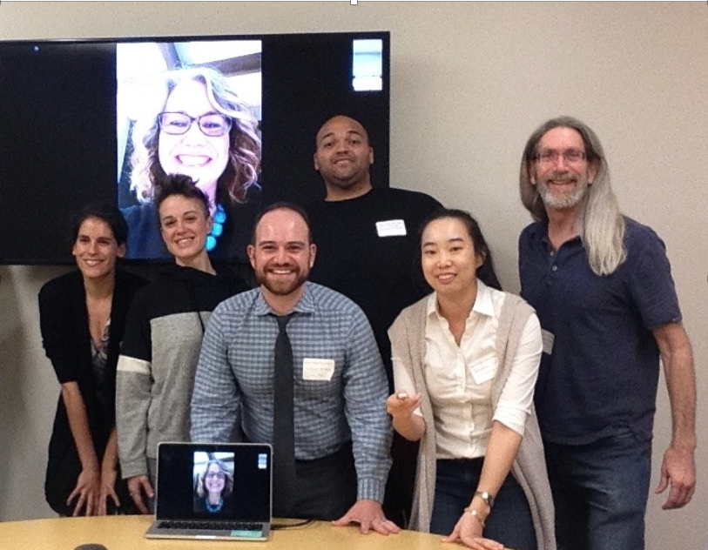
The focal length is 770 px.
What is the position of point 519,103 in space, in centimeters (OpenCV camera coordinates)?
(66, -68, 306)

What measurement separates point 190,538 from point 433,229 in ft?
3.38

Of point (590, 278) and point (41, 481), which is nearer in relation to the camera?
point (590, 278)

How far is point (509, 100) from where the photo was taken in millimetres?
3062

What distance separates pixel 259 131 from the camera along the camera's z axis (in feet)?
9.88

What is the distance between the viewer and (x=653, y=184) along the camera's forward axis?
3.03m

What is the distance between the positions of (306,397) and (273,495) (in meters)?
0.28

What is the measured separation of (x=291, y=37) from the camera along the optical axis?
297cm

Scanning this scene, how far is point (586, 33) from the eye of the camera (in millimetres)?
3023

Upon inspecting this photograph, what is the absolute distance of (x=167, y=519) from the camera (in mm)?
1933

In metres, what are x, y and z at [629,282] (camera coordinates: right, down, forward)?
(0.78, 0.02, 2.18)

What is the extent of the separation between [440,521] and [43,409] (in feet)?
6.58

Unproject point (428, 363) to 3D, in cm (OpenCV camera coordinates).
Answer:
(21, 25, 216)

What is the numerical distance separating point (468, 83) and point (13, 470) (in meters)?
2.57

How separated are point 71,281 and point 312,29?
137 cm

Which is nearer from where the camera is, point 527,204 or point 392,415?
point 392,415

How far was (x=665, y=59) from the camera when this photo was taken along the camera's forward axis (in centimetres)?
300

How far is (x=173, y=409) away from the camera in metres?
2.34

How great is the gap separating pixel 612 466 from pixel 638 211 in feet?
3.96

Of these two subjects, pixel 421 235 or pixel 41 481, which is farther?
pixel 41 481

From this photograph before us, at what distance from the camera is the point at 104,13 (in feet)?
10.6

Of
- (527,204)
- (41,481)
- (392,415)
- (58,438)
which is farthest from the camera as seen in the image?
(41,481)

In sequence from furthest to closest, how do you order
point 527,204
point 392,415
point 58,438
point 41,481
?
point 41,481, point 58,438, point 527,204, point 392,415
